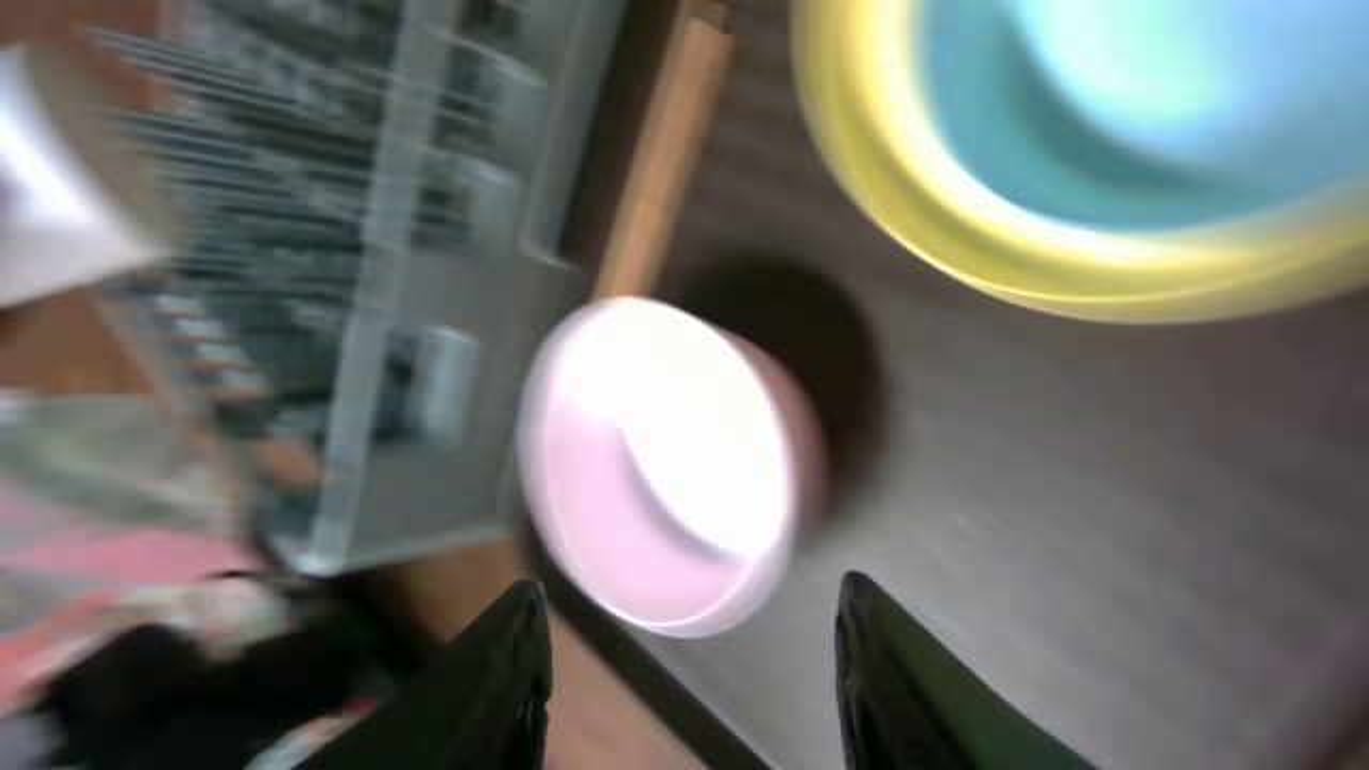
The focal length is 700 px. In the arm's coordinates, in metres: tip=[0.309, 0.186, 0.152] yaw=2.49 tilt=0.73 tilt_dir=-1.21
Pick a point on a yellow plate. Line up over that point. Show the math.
Yellow plate: pixel (1243, 266)
Spot straight below the gripper: (985, 465)
Gap right in the image ≈ 0.062 m
Gap up in the image ≈ 0.060 m
Image right, in the arm's axes = (cos(yaw), sin(yaw)) = (cos(2.49), sin(2.49)) = (-0.795, 0.606)
Image up, in the arm's axes = (-sin(yaw), cos(yaw)) = (-0.606, -0.795)
Move = gap right × image right + gap up × image up = 0.062 × (-0.795, 0.606) + 0.060 × (-0.606, -0.795) = (-0.086, -0.010) m
Goal = tip + move = (0.309, 0.186) + (-0.086, -0.010) = (0.223, 0.176) m
Length of the move = √((-0.086)² + (-0.010)²) = 0.087 m
Lined up before moving (within 0.02 m)? 0.087 ≥ 0.02, so no
